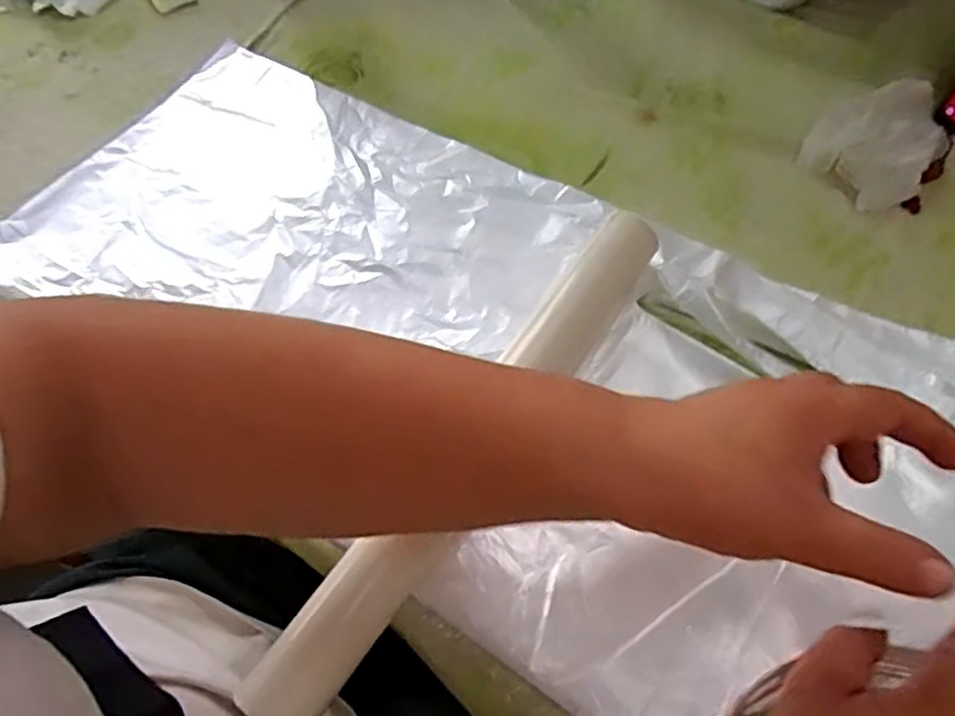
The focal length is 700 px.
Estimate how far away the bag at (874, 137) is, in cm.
54.3
